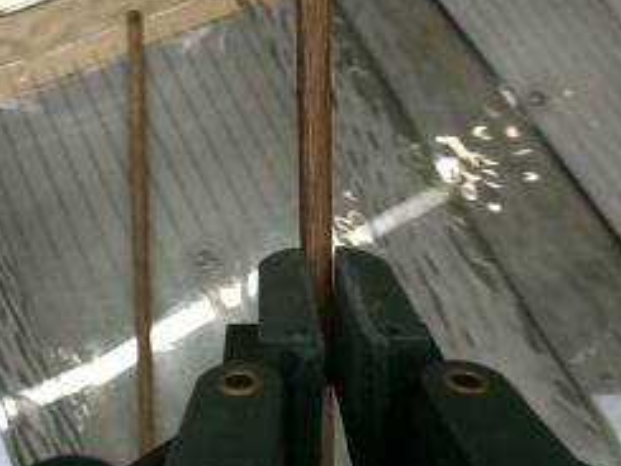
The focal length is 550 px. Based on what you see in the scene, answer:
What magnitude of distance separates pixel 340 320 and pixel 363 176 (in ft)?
0.580

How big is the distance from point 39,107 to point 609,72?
0.944 feet

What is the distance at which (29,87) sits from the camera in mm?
249

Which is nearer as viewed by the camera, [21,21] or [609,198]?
[21,21]

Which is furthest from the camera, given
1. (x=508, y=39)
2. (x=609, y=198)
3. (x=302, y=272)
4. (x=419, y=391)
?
(x=508, y=39)

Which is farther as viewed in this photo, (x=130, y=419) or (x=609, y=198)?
(x=609, y=198)

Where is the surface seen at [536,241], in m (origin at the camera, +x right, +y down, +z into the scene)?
(0.087, 0.004, 0.219)

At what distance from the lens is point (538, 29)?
0.304 metres

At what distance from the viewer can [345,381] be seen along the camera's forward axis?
86 millimetres

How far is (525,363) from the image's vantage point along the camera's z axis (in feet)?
0.807

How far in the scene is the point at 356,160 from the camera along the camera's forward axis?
0.263 m

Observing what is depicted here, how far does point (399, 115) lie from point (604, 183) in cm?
10.8

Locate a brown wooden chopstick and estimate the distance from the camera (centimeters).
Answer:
(315,105), 9.1 centimeters

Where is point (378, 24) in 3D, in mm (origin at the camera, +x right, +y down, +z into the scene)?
(29, -89, 241)

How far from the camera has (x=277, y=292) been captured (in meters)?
0.088

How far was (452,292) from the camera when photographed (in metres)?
0.251

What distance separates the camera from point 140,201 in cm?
23.9

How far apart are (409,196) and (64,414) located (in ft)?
0.579
